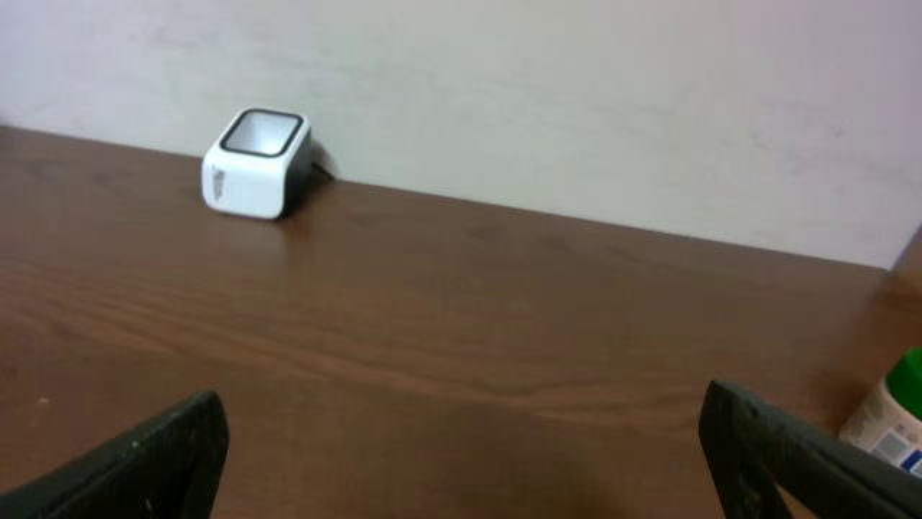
Prompt: How far are the pincers' tips from the bottle near (892,411)?
[A] 35 centimeters [B] 74 centimeters
Response: A

